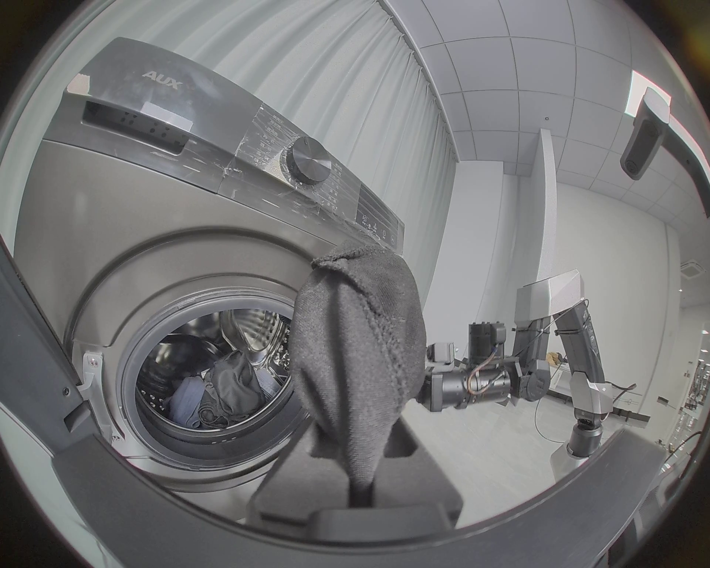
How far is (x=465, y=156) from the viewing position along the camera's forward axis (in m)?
2.354

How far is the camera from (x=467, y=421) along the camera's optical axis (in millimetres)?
992

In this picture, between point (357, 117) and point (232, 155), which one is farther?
point (357, 117)

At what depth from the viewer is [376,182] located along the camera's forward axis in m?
1.144

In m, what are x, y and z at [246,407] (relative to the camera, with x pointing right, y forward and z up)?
(-0.231, 0.333, -0.268)

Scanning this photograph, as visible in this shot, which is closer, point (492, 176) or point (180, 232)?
point (180, 232)

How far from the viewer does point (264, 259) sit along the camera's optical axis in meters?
0.221

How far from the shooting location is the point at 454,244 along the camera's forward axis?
7.573 feet

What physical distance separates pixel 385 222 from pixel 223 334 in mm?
483

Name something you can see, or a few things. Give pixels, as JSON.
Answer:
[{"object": "cloth", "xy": [356, 354]}]

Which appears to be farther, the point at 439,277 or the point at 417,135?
the point at 439,277

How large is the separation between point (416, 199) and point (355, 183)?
60.83 inches

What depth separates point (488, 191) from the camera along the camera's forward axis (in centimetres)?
217.4

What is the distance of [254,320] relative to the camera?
1.773 feet

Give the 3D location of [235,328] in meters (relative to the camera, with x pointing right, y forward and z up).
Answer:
(-0.328, 0.468, -0.125)

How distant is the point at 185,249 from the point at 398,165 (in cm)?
150.7

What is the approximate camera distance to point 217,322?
42.3 centimetres

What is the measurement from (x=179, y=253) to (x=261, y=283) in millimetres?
101
